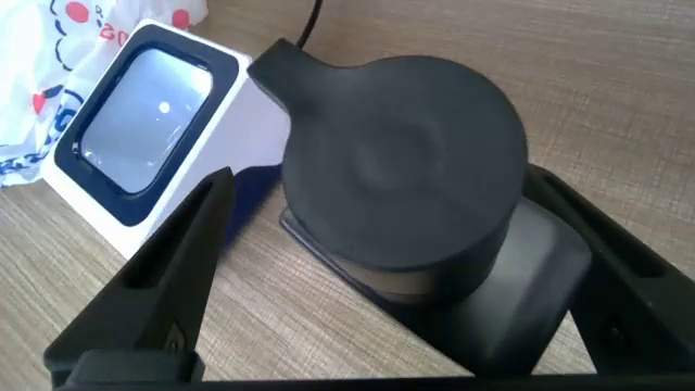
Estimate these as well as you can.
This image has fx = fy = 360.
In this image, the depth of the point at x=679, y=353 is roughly 0.060 m.
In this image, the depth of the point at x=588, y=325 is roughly 0.084 m.
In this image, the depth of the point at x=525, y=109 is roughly 0.173 m.
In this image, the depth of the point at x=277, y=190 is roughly 0.204 m.
